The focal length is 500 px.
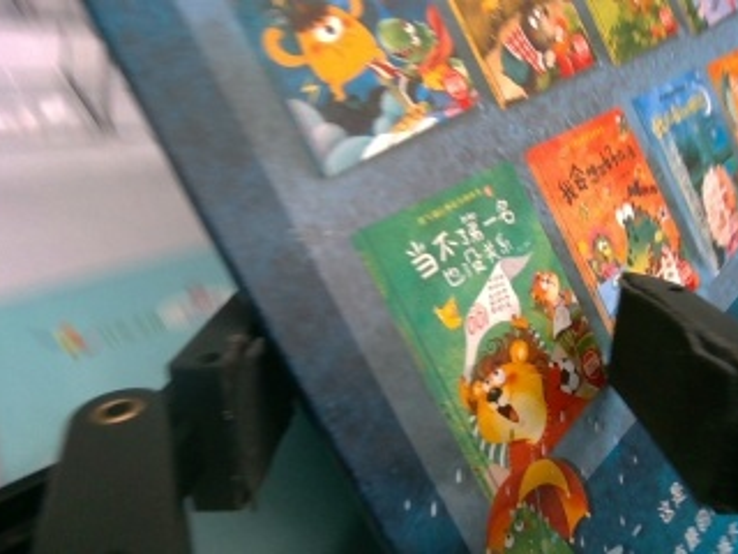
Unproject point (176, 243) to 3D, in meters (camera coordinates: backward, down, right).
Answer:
(-0.225, -0.015, -0.083)

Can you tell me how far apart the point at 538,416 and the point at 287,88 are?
77 millimetres

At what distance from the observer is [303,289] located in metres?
0.08

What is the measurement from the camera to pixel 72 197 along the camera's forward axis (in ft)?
0.73

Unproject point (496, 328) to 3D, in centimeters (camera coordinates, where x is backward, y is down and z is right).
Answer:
(-10.3, 1.1, 2.7)

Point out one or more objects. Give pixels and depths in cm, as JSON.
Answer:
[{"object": "book", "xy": [473, 287], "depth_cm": 9.5}]

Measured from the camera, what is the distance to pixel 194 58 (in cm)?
8.9

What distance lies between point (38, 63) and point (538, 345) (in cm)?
29.5

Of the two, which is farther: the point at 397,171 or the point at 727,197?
the point at 727,197

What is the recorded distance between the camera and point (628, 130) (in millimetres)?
120

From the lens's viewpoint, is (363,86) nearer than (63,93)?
Yes

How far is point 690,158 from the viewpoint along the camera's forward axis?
141 millimetres

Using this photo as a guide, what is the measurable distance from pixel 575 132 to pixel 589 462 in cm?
6.9

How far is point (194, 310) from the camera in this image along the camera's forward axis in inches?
7.13

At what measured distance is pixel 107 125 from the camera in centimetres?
26.0

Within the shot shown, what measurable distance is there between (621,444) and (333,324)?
0.203 feet

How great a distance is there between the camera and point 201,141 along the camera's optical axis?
86 mm

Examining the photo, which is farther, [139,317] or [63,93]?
[63,93]
